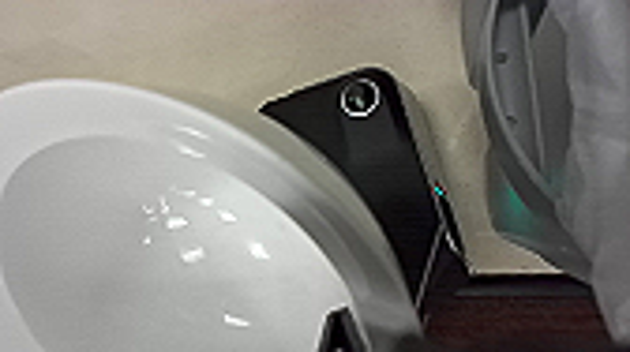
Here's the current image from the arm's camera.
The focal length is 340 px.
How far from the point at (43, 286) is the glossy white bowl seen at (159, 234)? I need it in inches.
~2.7 in
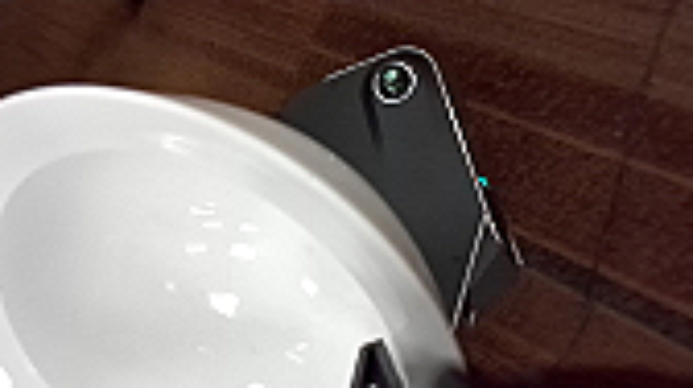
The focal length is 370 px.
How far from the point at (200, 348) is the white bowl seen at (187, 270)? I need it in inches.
~1.4 in
